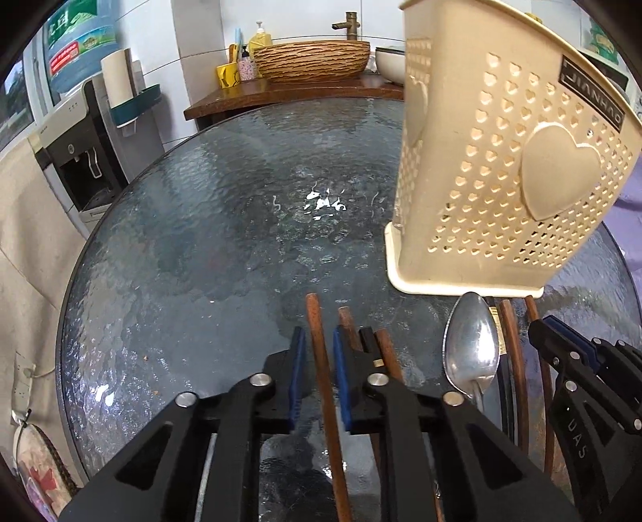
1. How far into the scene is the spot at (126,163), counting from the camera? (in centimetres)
about 51.8 cm
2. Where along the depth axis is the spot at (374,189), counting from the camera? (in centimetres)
about 21.3 cm
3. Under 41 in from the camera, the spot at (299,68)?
yes
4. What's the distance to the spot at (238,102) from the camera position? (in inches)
about 22.0 in
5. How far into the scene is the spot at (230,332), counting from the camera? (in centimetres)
about 13.5 cm
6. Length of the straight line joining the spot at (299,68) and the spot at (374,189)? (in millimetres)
about 588 mm
